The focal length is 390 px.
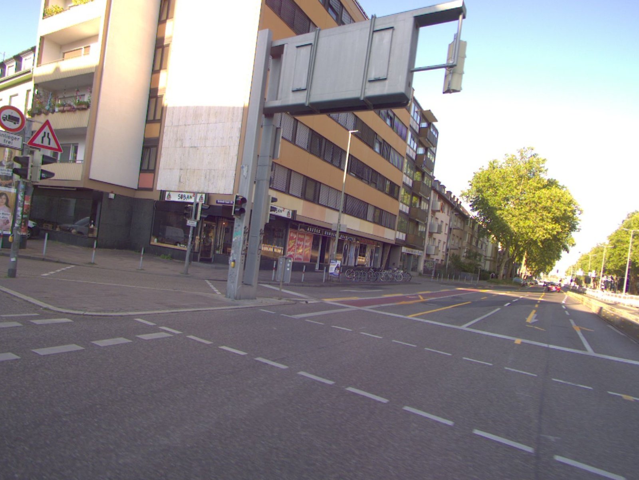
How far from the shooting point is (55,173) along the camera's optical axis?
70.4 ft

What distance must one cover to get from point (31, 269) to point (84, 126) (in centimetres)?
1082

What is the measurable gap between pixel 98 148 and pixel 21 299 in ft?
51.2

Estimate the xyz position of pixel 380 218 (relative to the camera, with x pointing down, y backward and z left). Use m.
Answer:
(-1.86, -35.96, -5.44)

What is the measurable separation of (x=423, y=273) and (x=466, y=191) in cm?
2750

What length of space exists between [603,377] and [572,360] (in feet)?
4.65

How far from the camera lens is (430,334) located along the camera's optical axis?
951 centimetres

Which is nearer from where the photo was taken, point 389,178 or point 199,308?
point 199,308

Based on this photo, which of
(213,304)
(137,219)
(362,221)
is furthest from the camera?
(362,221)

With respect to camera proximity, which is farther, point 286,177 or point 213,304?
point 286,177

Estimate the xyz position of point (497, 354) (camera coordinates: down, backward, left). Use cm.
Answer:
(226, -822, -366)

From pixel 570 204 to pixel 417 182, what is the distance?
101 ft

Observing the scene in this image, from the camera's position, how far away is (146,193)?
22166 mm

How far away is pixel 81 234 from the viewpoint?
24548 mm

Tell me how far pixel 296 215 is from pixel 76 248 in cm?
1213

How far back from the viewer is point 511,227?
5727cm

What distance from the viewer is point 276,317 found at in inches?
355

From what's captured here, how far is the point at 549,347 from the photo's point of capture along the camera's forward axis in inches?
393

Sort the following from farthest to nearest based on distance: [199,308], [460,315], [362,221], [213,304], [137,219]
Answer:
[362,221] > [137,219] > [460,315] > [213,304] > [199,308]

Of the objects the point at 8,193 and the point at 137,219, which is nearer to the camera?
the point at 8,193

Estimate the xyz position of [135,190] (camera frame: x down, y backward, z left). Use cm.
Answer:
(-280, -2258, 1072)

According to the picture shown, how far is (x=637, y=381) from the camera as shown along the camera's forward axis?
7.37m

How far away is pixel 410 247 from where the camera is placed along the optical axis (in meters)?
45.0
